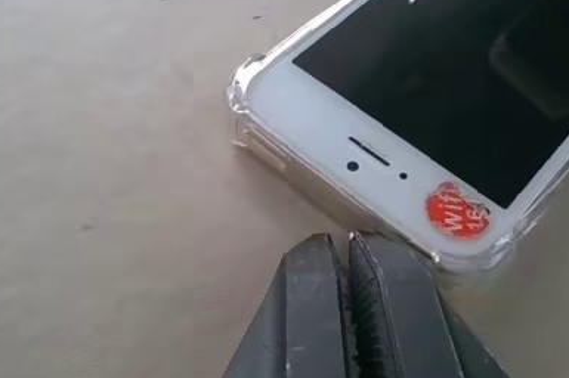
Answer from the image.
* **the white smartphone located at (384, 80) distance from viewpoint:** 11 centimeters.
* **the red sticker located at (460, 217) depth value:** 10 centimeters.
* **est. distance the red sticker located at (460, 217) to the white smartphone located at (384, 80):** 3 centimeters.
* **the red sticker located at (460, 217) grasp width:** 1 centimeter.
